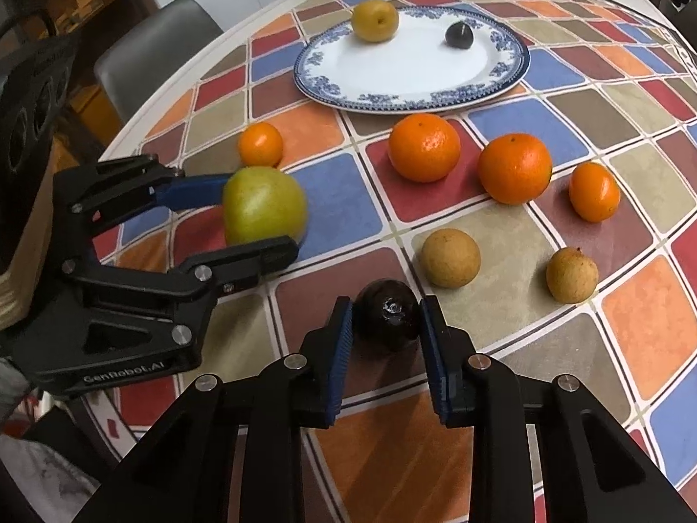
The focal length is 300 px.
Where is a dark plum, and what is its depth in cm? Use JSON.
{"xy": [389, 320], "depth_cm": 10.7}
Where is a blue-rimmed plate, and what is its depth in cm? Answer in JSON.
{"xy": [480, 90], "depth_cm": 19.4}
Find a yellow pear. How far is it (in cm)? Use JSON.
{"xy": [375, 20], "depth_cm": 24.3}
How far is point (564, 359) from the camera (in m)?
0.11
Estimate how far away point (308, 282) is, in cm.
15.1
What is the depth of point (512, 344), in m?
0.12
